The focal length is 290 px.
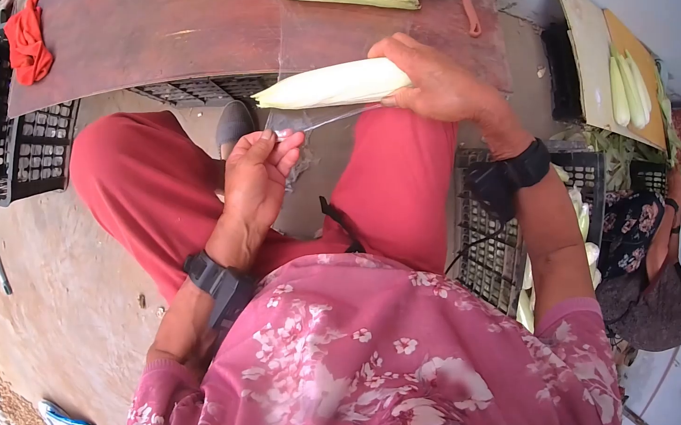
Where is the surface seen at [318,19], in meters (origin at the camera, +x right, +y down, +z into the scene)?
(-0.027, -0.269, 0.337)

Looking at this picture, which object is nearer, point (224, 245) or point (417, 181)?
point (224, 245)

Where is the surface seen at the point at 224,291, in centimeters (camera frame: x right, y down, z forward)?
(-11.3, 8.0, 26.1)

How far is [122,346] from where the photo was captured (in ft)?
2.213

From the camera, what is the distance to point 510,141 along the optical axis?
0.765 ft

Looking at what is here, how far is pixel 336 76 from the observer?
0.296 metres

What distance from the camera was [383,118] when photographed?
0.341 metres

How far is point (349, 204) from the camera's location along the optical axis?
1.365 feet

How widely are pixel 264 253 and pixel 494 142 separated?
12.37 inches

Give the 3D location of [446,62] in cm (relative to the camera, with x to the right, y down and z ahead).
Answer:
(10.2, -13.7, 23.0)

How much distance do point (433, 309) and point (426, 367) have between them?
65 millimetres

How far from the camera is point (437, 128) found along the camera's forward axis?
327mm

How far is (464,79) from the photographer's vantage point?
8.77 inches

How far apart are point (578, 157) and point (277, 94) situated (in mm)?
791

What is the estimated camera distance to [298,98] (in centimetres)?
30.6

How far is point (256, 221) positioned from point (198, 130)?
16.76 inches

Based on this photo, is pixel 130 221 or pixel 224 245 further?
pixel 224 245

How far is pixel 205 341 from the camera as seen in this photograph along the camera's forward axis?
0.924 feet

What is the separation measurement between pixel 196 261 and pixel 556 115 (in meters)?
1.117

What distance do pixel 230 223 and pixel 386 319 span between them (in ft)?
0.606

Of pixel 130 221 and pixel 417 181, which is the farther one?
pixel 417 181
